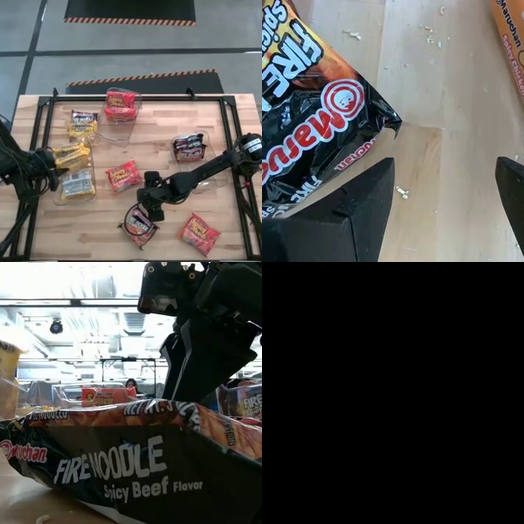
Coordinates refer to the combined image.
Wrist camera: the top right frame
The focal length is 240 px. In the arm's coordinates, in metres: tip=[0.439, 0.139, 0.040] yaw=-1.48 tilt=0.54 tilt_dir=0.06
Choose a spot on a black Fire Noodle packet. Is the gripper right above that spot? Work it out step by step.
Black Fire Noodle packet: pixel (263, 102)
Where the gripper would land: (444, 172)
Error right in the image ~ -0.091 m
Error up in the image ~ 0.031 m
Image right, in the arm's axes = (cos(yaw), sin(yaw)) = (cos(-1.48), sin(-1.48)) = (0.091, -0.996)
Image up, in the arm's axes = (-sin(yaw), cos(yaw)) = (0.996, 0.091)
Move = error right * image right + error up * image up = -0.091 * (0.091, -0.996) + 0.031 * (0.996, 0.091) = (0.023, 0.093) m
New position = tip + move = (0.439, 0.139) + (0.023, 0.093) = (0.462, 0.232) m
Distance to move = sqrt(0.023**2 + 0.093**2) = 0.096 m
Lined up (within 0.02 m)? 0.096 >= 0.02, so no
